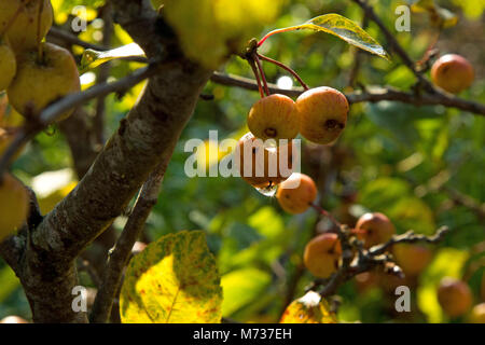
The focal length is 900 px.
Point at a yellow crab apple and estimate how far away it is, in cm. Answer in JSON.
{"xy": [263, 162], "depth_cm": 39.8}
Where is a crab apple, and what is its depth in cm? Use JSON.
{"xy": [43, 80], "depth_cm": 33.6}
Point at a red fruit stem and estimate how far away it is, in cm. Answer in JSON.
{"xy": [286, 69], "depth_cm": 41.3}
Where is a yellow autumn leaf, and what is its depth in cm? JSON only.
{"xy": [340, 31], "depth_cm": 39.5}
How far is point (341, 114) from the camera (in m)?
0.386
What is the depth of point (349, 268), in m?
0.473
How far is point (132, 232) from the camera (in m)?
0.400
